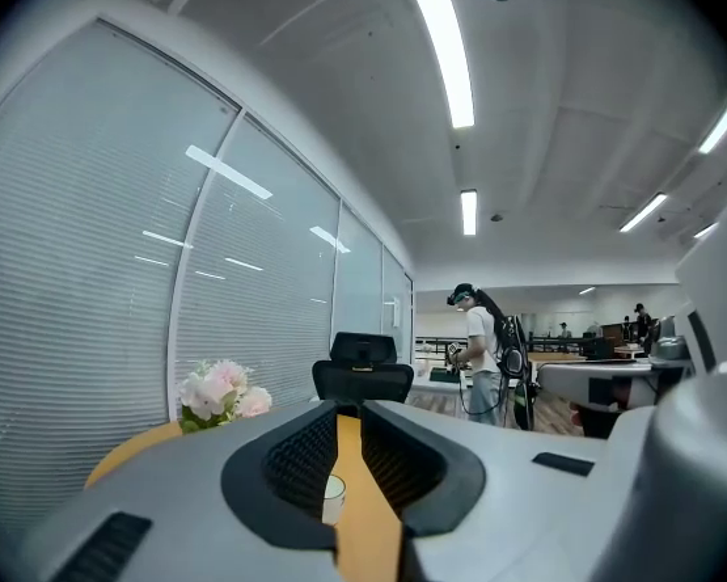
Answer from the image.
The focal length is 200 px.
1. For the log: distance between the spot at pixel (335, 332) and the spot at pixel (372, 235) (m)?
Between the spot at pixel (335, 332) and the spot at pixel (372, 235), the distance is 1.43 metres.
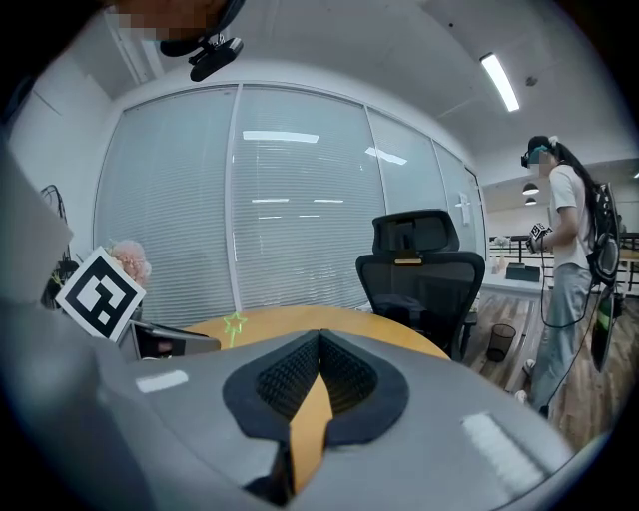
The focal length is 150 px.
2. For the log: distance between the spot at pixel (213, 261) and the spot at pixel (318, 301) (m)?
Between the spot at pixel (213, 261) and the spot at pixel (318, 301), the distance is 0.67 metres.
